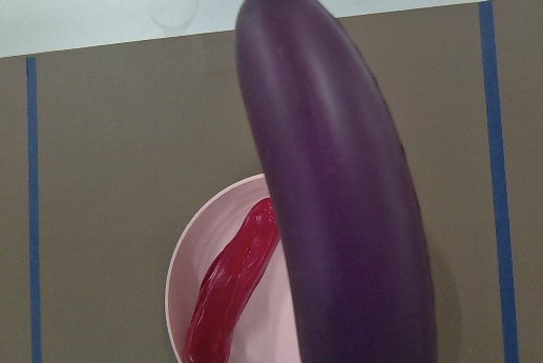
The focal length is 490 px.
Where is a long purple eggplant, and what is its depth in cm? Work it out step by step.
Position in the image: (335, 241)
Endpoints: (274, 206), (412, 181)
Size in the image = √((412 - 274)² + (206 - 181)²) = 140 px
Real size ≈ 3.0 cm
Depth = focal length × real size / size in the image = 490 × 3.0 / 140 = 10.5 cm
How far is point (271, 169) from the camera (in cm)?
10.5
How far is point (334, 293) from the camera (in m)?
0.10
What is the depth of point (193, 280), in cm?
39.3
